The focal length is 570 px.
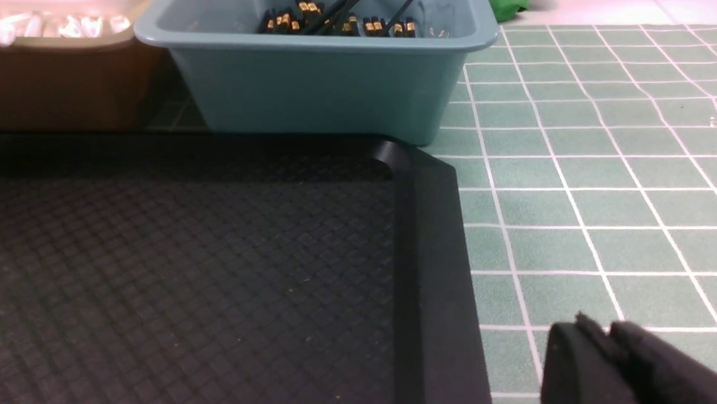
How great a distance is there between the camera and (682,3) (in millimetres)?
619

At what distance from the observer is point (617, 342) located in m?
0.10

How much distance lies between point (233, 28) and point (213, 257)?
253mm

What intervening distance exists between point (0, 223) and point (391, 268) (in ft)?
0.78

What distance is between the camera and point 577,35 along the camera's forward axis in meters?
0.56

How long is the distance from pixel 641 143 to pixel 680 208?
0.07 meters

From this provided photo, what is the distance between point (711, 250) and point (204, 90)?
317 mm

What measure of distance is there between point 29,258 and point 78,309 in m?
0.06

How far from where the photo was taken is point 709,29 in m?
0.56

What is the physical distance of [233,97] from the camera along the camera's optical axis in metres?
0.38

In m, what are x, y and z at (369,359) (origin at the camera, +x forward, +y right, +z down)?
(0.258, 0.005, 0.071)

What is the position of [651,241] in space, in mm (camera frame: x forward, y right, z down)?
(318, 167, 22)

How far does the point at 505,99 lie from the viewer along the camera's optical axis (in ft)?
1.51

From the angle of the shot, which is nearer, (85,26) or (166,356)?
(166,356)

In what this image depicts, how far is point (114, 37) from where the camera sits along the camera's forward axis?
1.164ft

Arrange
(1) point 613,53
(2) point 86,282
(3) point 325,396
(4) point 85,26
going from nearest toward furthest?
(3) point 325,396 → (2) point 86,282 → (4) point 85,26 → (1) point 613,53

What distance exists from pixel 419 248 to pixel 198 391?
12.2 cm

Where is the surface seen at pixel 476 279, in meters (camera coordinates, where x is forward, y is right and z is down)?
(0.301, 0.063, 0.041)

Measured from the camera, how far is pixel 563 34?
1.845 ft

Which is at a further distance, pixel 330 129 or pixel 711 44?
pixel 711 44

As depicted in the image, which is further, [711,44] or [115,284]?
[711,44]

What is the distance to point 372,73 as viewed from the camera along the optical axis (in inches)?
13.82

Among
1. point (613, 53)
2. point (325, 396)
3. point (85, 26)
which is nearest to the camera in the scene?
point (325, 396)
